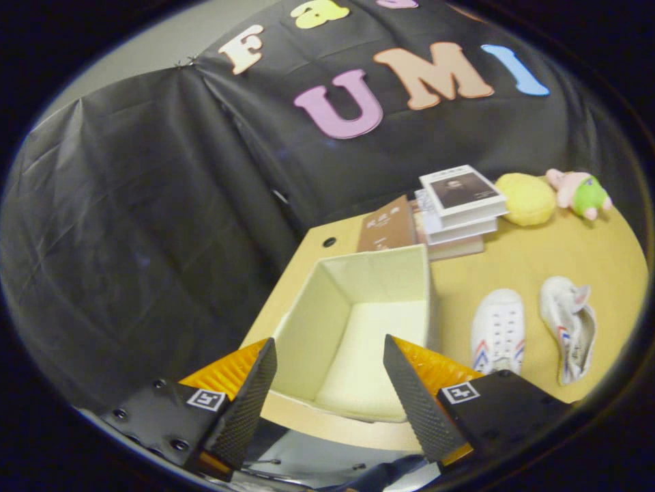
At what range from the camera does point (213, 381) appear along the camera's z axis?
0.255 feet

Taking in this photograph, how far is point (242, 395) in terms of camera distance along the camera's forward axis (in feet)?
0.231

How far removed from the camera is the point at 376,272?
0.384 meters

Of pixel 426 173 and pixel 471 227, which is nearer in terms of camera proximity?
pixel 471 227

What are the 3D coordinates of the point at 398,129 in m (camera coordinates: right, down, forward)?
(0.278, -0.531, 0.743)

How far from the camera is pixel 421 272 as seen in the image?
34.6 centimetres

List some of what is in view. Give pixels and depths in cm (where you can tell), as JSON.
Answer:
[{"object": "brown book", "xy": [388, 225], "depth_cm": 60.3}, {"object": "open box", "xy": [359, 321], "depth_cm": 43.9}, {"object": "stacked books", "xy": [460, 206], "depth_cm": 43.3}, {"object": "tipped-over shoe", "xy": [567, 328]}]

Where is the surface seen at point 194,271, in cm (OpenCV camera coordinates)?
(-45.8, 9.6, 67.3)

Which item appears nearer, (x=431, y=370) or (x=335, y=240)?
(x=431, y=370)

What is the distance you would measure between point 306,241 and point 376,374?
694mm

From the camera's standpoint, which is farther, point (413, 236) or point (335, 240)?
point (335, 240)

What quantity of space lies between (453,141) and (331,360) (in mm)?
921

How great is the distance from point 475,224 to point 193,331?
90.3 cm

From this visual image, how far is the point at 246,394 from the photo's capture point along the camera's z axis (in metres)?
0.073

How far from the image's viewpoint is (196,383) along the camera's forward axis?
73 millimetres

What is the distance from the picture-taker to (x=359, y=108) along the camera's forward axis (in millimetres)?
738

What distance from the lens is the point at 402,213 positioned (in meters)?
0.598

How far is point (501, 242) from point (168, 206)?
982 millimetres
